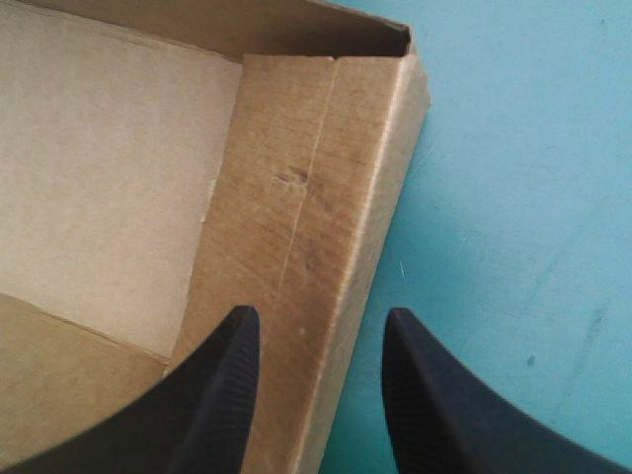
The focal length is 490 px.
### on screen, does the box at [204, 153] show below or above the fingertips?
Above

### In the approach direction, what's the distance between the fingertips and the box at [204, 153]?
16.1 cm

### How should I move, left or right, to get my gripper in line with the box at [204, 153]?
Left

